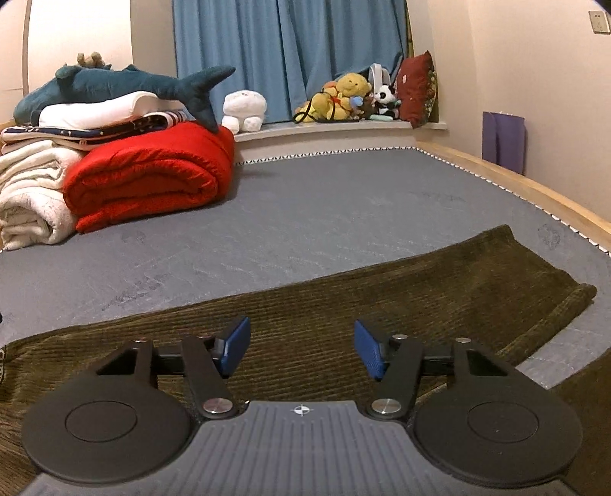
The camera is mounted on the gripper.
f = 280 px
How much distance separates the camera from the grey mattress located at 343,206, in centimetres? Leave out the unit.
66.5
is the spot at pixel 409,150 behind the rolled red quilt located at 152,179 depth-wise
yes
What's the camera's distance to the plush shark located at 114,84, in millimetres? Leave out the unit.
732
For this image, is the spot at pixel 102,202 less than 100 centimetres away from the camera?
yes
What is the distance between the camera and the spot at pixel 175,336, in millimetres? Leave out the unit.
314
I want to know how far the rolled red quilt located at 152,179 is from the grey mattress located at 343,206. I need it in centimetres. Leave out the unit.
53.3
